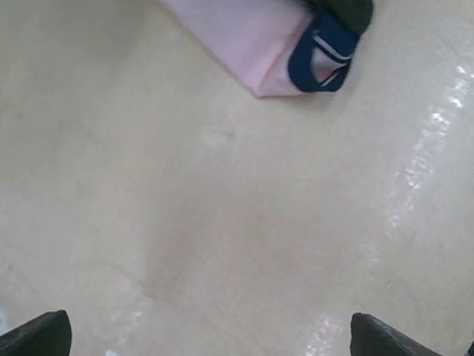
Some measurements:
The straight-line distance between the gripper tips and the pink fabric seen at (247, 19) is 18.7 cm.
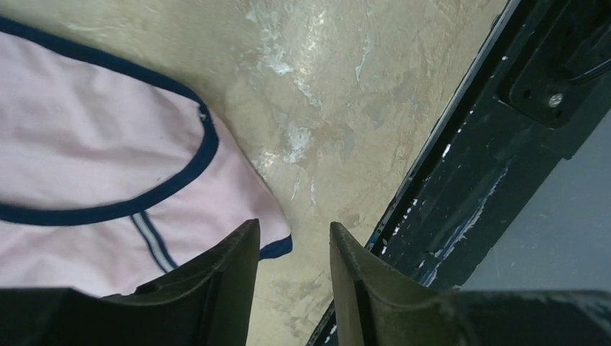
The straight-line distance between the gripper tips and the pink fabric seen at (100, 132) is 10.3 cm.
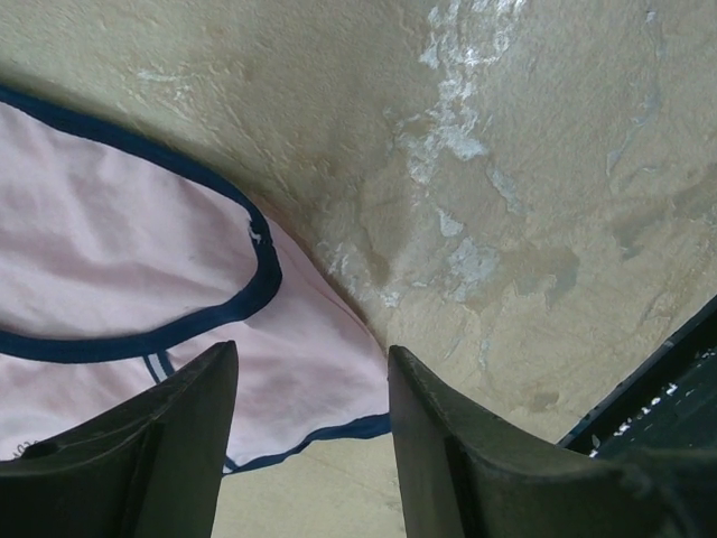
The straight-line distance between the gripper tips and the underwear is 8.3 cm.
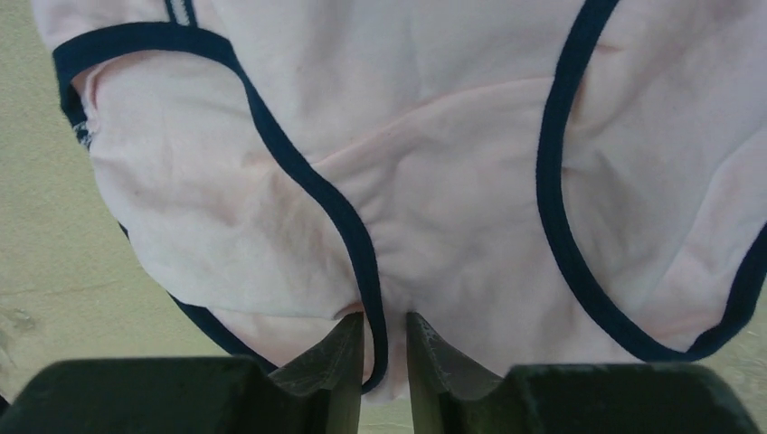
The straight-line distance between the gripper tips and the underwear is 6.6 cm.
